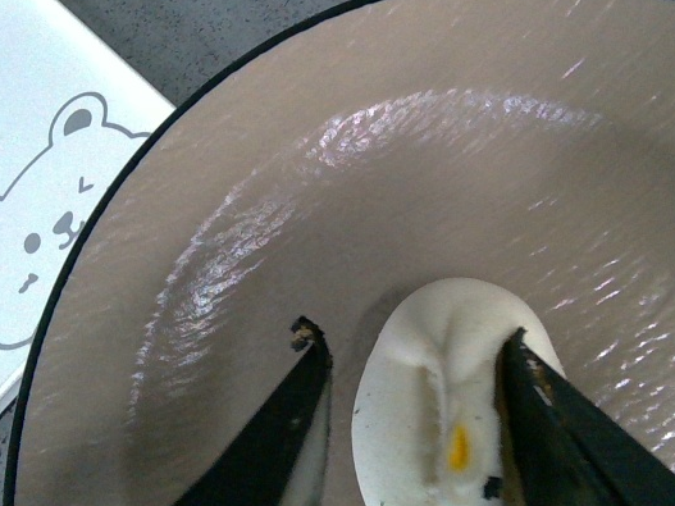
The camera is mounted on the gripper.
What's the distance from my viewpoint to the spot at <65, 80> in inches? Digits only.
Answer: 11.0
Give me the depth of the spot at <547, 354>. (in inches) Digits only.
Answer: 3.8
More than 7 in between the camera and the spot at <656, 258>?
Answer: no
Camera-to-spot at <618, 203> range in inches? Digits only.
Answer: 4.8
